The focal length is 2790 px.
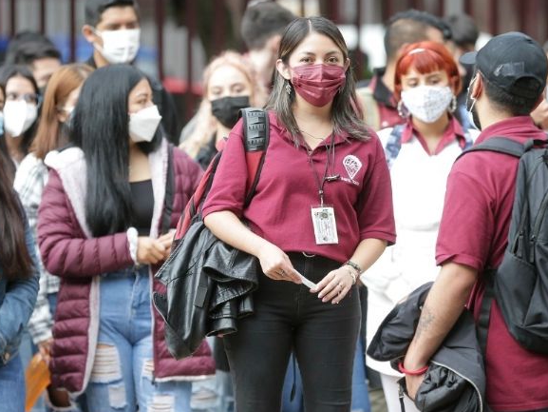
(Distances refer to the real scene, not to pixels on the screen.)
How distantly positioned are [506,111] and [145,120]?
3.86 metres

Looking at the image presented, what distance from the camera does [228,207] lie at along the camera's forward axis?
10556mm

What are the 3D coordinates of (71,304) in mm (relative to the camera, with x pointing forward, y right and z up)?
(12821, -929, -453)

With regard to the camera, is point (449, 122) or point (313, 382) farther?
point (449, 122)

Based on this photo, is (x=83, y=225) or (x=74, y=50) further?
(x=74, y=50)

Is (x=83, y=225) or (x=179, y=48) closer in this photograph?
(x=83, y=225)

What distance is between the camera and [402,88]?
44.9 feet

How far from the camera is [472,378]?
29.5 feet

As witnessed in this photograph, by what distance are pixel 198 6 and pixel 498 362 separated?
1616 centimetres

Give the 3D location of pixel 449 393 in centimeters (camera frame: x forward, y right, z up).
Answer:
(904, 57, -61)

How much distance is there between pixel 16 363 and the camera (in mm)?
12378

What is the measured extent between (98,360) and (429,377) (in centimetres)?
374

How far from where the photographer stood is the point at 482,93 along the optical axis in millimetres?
9588

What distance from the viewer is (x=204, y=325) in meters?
10.5

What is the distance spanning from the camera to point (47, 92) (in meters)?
14.9

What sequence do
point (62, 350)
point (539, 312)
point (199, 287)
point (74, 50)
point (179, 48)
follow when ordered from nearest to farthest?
point (539, 312) < point (199, 287) < point (62, 350) < point (74, 50) < point (179, 48)

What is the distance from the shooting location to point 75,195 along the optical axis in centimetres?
1299

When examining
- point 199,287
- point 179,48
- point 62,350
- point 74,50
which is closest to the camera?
point 199,287

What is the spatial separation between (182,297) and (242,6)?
1069 centimetres

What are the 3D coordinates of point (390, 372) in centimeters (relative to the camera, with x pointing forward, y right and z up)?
(1249, 52, -74)

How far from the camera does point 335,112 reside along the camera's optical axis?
1114 cm

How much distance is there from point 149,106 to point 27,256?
1223 mm

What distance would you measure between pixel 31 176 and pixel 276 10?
360 centimetres
